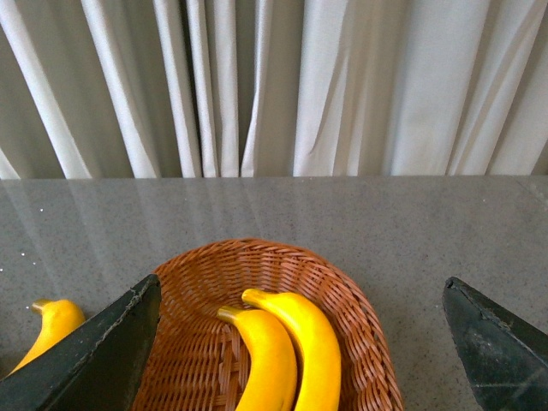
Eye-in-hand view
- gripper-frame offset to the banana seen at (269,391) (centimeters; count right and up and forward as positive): [-1.2, -16.7, 7.0]
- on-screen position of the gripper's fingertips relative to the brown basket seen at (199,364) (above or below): above
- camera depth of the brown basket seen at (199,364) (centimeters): 30.8
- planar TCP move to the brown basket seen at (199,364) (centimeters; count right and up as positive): [-7.7, -20.6]
